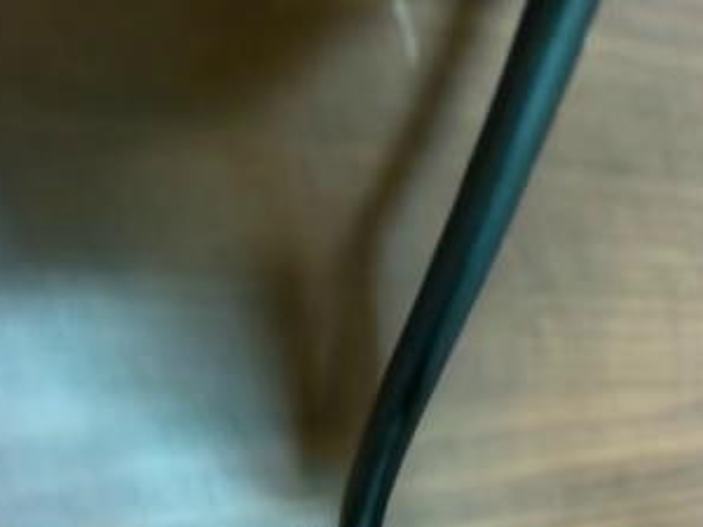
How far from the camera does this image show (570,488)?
118 millimetres

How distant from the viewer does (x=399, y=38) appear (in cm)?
6.1

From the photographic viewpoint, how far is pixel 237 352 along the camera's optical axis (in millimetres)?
81

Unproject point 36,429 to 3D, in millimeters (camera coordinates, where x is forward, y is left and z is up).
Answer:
(82, 34, -18)

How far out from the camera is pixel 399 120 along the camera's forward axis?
66 mm

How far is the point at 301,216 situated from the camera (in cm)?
7.1

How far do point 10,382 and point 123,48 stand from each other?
3.8 cm

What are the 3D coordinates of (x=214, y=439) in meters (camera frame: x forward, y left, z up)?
(0.090, 0.016, -0.021)

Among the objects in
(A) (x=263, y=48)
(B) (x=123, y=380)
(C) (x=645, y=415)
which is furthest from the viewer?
(C) (x=645, y=415)

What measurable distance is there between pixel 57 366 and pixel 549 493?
77 mm

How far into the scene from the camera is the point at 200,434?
0.292 feet

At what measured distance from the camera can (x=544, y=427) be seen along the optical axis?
10.4 centimetres

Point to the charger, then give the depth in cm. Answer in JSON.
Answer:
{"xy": [483, 216], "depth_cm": 7.3}

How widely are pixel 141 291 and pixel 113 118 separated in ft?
0.060

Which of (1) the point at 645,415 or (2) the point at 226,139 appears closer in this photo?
(2) the point at 226,139

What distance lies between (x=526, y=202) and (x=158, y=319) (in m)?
0.038

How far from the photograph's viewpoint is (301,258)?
74 millimetres

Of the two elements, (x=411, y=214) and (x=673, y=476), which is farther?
(x=673, y=476)
